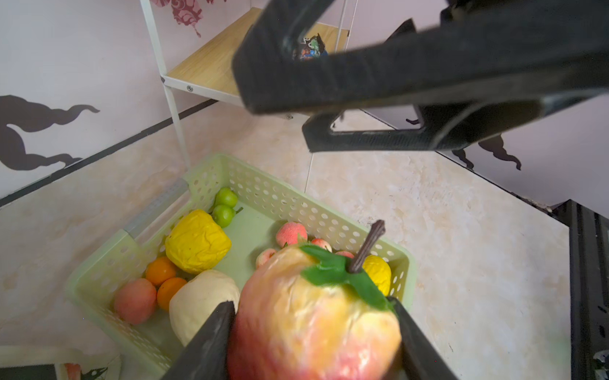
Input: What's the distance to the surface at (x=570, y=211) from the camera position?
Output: 18.8 in
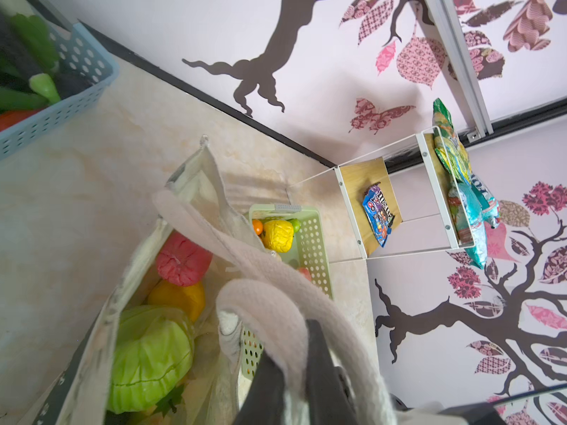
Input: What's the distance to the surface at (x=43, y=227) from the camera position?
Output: 12.0 in
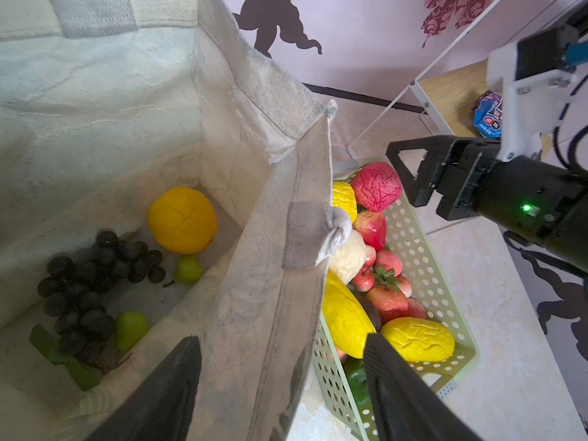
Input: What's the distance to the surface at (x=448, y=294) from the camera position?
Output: 14.4 in
